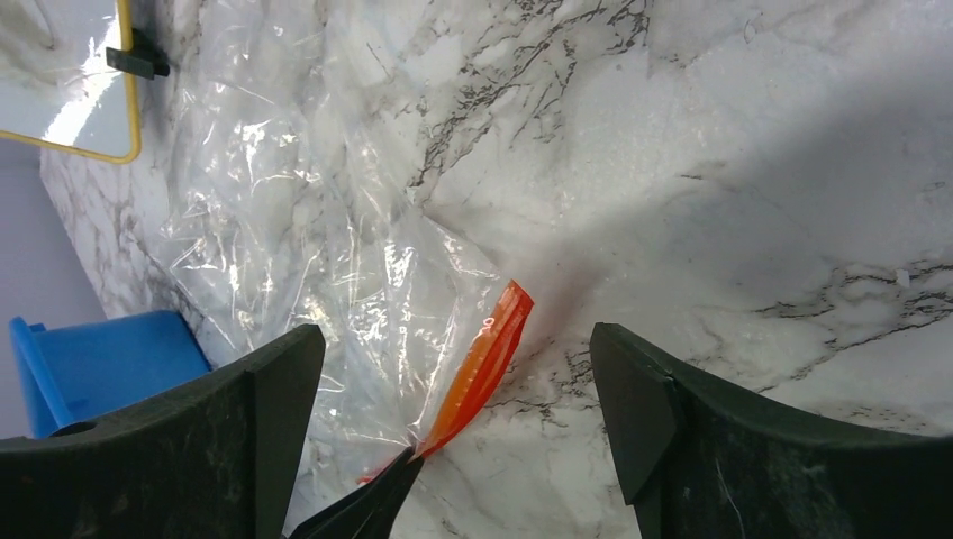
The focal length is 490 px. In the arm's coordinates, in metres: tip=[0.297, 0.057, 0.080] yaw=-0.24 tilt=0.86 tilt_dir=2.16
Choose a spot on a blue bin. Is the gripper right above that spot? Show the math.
Blue bin: at (93, 367)
Where the gripper would land: (570, 275)
Error right in the image ≈ -0.413 m
Error up in the image ≈ -0.155 m
Image right, in the arm's axes = (cos(yaw), sin(yaw)) = (cos(-0.24), sin(-0.24)) = (0.971, -0.238)
Image up, in the arm's axes = (-sin(yaw), cos(yaw)) = (0.238, 0.971)
Move = error right × image right + error up × image up = -0.413 × (0.971, -0.238) + (-0.155) × (0.238, 0.971) = (-0.438, -0.052) m
Target = tip + move = (0.297, 0.057) + (-0.438, -0.052) = (-0.141, 0.005) m
Length of the move = √((-0.438)² + (-0.052)²) = 0.441 m
Lined up (within 0.02 m)? 0.441 ≥ 0.02, so no
